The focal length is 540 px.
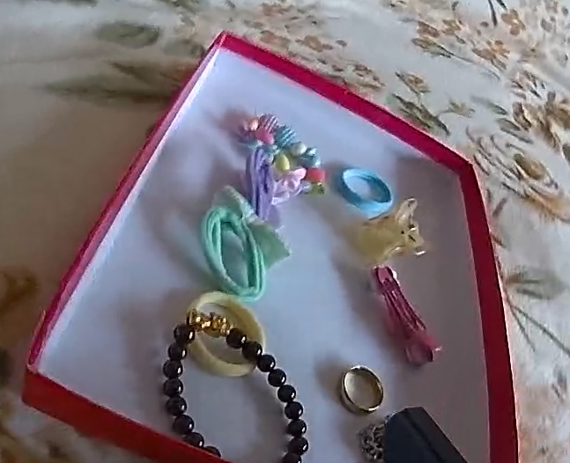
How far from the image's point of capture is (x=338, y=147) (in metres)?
0.38

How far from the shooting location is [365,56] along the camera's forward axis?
525mm

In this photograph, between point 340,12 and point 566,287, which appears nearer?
point 566,287

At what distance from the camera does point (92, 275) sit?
0.719 ft

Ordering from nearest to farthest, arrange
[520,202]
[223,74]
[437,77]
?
[223,74], [520,202], [437,77]

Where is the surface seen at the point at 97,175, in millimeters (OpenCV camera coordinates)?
(-93, -29, 260)

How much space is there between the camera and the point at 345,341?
264 millimetres

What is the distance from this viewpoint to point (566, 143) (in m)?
0.64

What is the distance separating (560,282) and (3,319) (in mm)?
403

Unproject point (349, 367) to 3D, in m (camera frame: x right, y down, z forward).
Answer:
(0.032, 0.064, 0.254)

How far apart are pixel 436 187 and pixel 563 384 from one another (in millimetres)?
171

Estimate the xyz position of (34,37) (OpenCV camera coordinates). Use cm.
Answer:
(-17.0, -14.1, 33.8)

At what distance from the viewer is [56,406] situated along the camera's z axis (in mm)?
166

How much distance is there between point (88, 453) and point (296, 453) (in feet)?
0.27

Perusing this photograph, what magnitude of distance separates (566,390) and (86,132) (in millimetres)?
338

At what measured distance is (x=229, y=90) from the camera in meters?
0.36

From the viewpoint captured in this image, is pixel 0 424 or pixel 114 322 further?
pixel 114 322

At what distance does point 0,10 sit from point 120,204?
24.1cm

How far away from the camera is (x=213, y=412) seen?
20.5 centimetres

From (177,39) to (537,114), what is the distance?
1.526ft

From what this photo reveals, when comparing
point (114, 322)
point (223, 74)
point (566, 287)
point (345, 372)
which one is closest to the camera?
point (114, 322)

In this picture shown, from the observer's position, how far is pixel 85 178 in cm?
25.6

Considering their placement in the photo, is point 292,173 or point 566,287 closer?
point 292,173
